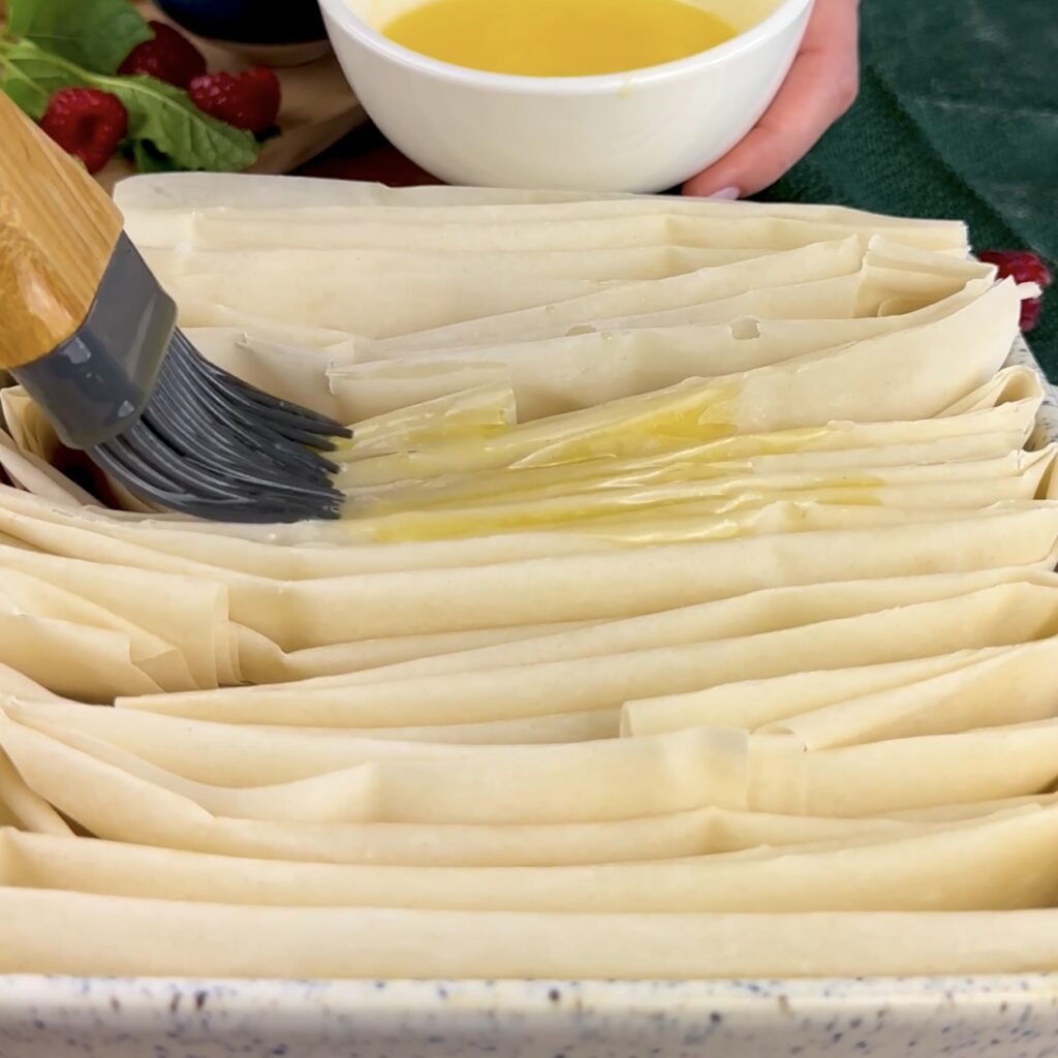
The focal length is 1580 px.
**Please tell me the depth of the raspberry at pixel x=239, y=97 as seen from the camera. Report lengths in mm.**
368

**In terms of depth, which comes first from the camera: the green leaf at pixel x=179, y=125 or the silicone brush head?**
silicone brush head

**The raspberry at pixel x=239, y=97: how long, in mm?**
21

